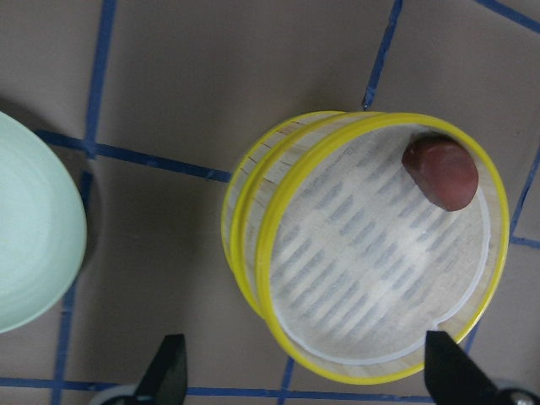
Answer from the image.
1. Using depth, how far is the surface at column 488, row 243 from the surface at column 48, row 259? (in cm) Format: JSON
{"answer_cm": 41.8}
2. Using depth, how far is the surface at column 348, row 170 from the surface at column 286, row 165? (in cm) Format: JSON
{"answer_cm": 5.6}
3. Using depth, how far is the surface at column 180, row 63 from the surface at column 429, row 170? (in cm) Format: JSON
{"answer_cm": 24.9}
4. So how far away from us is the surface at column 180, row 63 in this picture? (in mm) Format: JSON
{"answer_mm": 376}
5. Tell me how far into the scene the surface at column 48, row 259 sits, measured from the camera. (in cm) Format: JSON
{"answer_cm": 37.8}
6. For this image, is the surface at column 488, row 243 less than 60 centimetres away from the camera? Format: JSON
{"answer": true}
